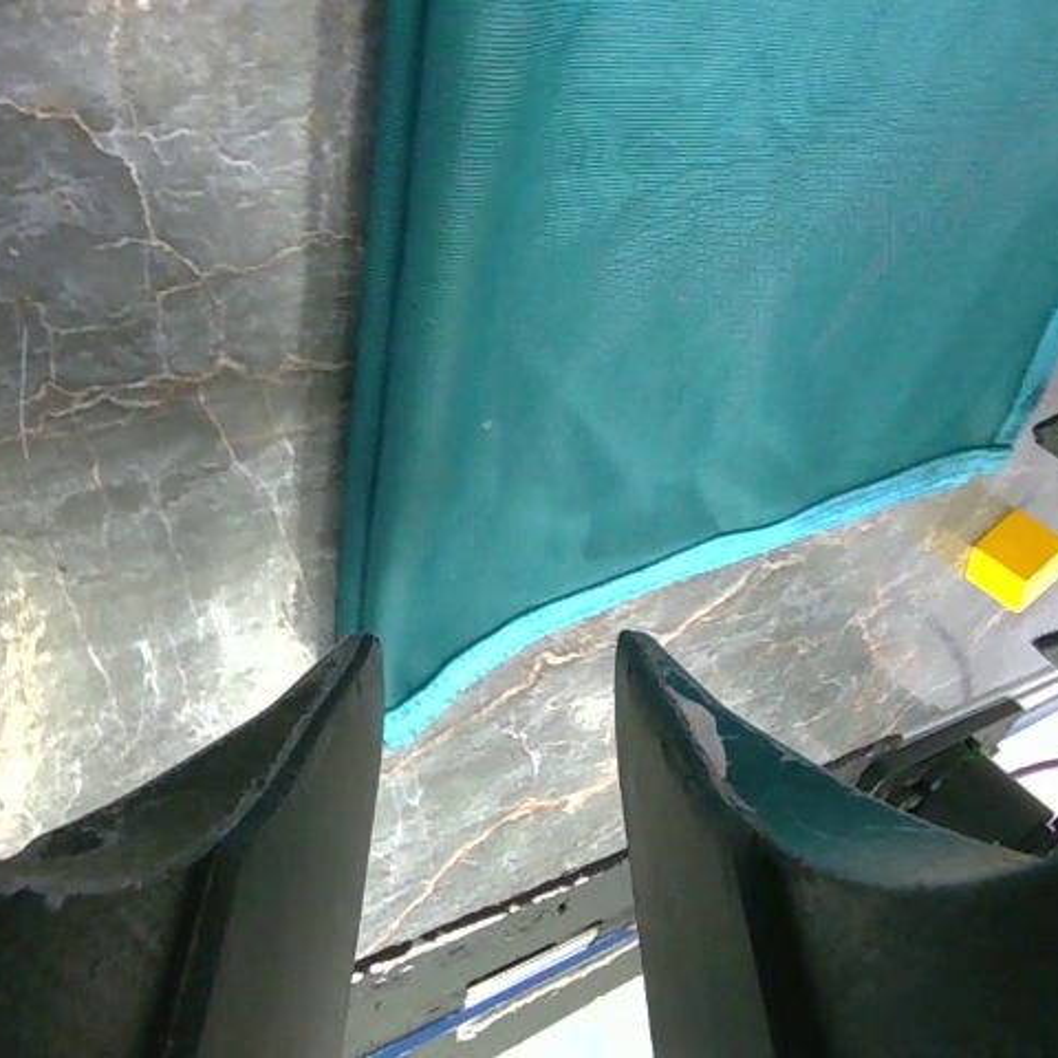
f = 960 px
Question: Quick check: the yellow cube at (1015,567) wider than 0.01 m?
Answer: yes

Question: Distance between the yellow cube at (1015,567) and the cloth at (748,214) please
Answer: 0.259 m

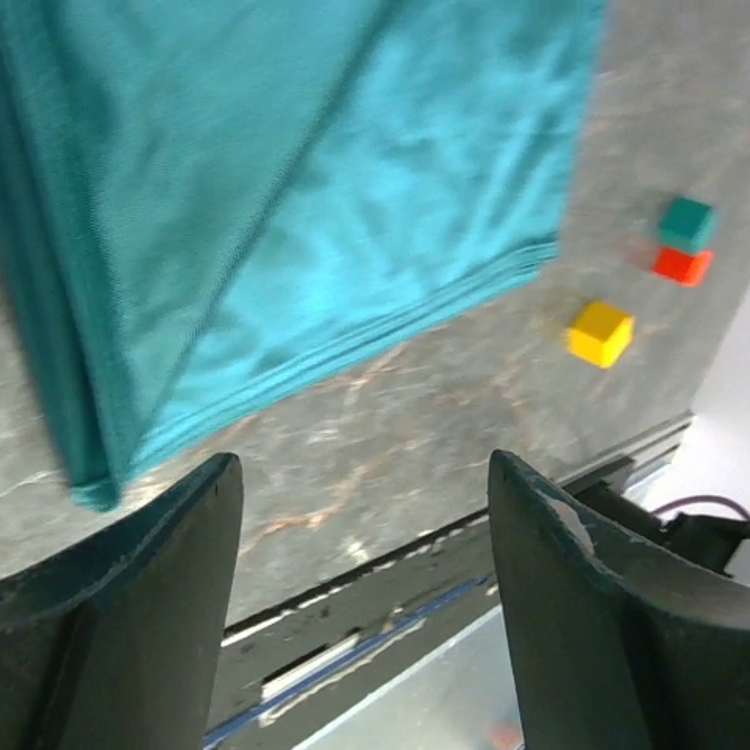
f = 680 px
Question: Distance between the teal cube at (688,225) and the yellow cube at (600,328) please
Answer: 0.099 m

